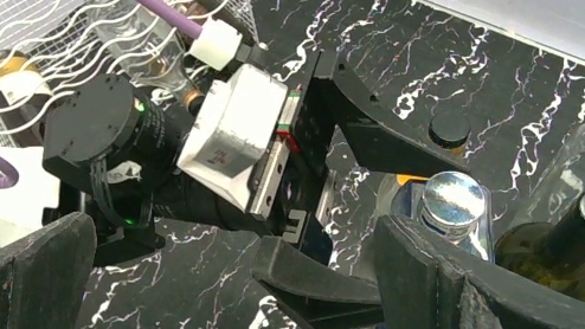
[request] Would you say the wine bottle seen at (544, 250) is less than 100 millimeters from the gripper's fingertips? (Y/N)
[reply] N.
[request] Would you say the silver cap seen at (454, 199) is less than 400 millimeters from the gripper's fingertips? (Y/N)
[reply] Y.
